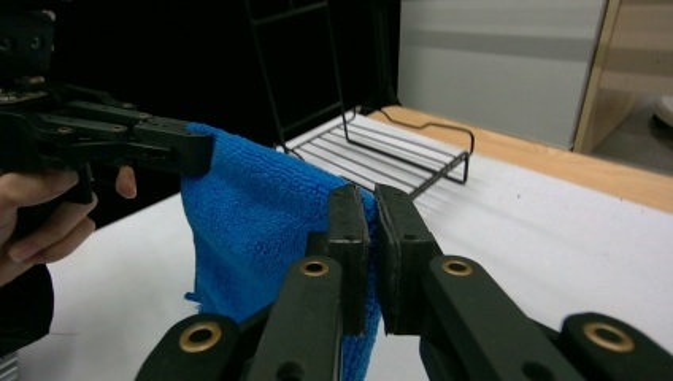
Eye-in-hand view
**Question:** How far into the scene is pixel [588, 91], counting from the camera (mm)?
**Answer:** 1210 mm.

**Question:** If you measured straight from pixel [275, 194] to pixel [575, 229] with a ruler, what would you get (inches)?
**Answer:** 11.4 in.

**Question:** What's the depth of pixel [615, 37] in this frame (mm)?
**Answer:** 1103 mm.

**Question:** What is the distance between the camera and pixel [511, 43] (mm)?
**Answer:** 1310 mm.

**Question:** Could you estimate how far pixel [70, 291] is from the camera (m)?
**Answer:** 0.352 m.

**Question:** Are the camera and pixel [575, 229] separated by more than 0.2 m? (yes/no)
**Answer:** Yes.

